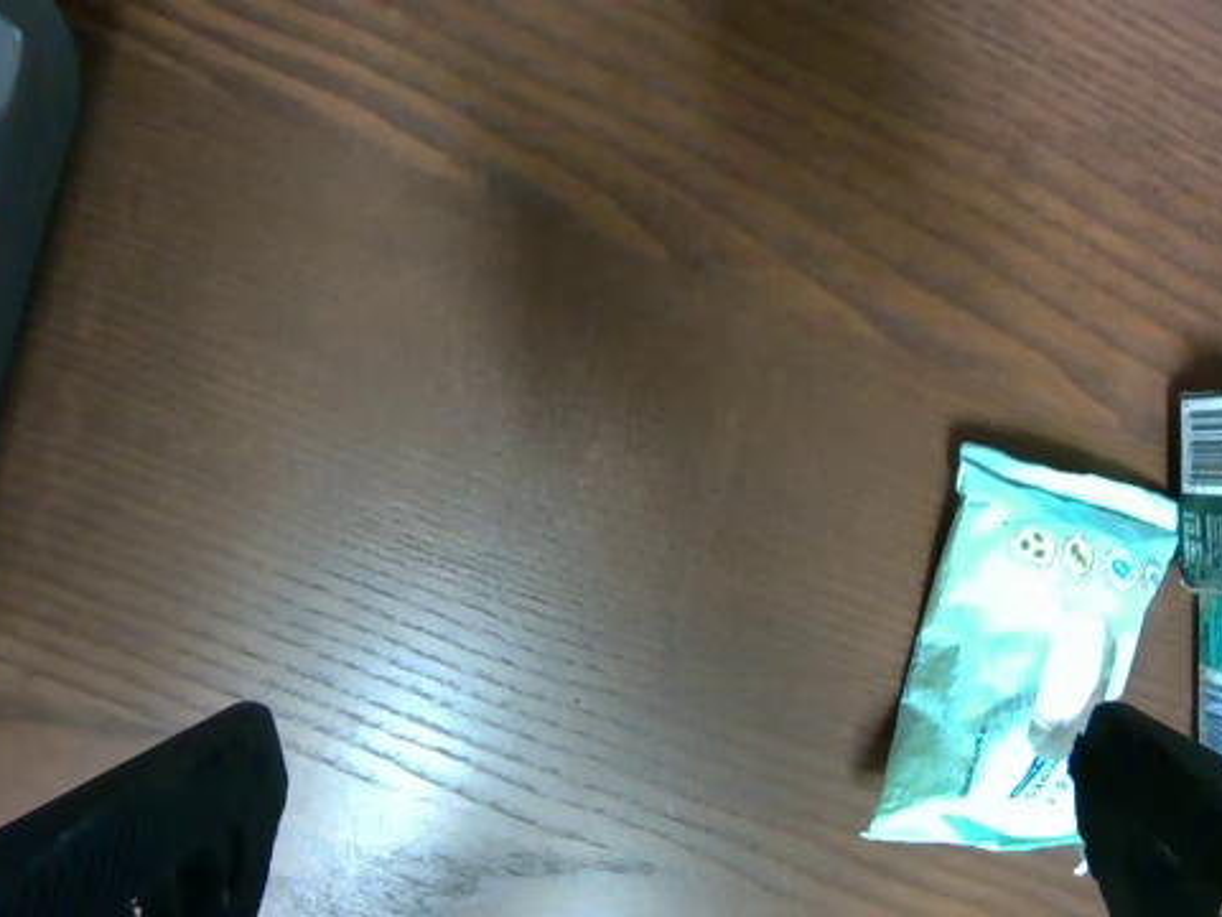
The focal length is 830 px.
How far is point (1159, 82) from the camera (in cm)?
27.0
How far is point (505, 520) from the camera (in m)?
0.251
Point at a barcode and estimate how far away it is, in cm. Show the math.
Location: (1205, 411)
Edges: (1207, 398), (1207, 495)
Apparent size = 495 - 398 = 97 px
Real size ≈ 3.1 cm
Distance from the camera = focal length × real size / apparent size = 830 × 3.1 / 97 = 26.5 cm
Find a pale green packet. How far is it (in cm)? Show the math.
Location: (1062, 538)
Edges: (980, 848), (1074, 475)
Apparent size = √((1074 - 980)² + (848 - 475)²) = 385 px
Real size ≈ 11.7 cm
Distance from the camera = focal length × real size / apparent size = 830 × 11.7 / 385 = 25.2 cm
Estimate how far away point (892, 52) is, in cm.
25.9
